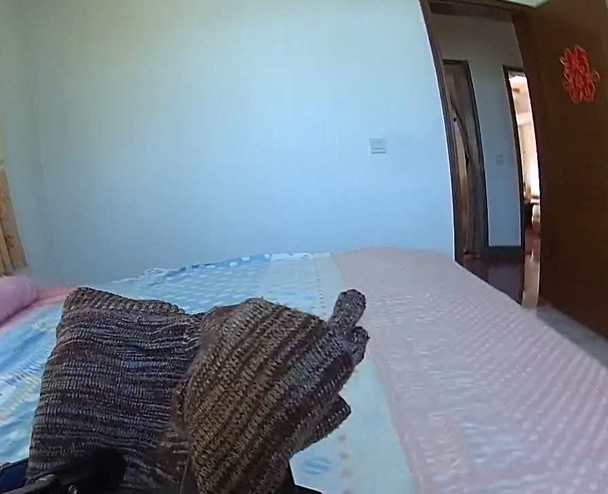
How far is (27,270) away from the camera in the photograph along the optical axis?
1.865m

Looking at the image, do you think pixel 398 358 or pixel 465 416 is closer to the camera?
pixel 465 416

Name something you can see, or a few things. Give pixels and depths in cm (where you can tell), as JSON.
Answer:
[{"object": "garment", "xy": [263, 382], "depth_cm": 9.7}, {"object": "brown door", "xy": [579, 152]}]

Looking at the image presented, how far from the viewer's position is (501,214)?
3.991 metres

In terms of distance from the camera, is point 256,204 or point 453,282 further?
point 256,204

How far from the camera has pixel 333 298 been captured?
36.79 inches

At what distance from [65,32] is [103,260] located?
1614mm

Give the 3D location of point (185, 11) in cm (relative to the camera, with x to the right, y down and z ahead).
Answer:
(-63.0, -150.0, 219.6)

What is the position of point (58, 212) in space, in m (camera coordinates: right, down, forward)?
(-1.536, -0.292, 2.328)

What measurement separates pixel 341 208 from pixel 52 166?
1814 mm

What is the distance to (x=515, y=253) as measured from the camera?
4.019 meters

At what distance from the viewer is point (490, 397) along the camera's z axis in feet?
1.558

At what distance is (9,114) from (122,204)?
3.111ft

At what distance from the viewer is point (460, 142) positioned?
3879 millimetres

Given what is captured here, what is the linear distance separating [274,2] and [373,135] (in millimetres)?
1000

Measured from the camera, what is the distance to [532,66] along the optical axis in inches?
93.42

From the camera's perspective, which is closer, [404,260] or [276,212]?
[404,260]

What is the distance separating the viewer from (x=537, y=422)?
15.93 inches
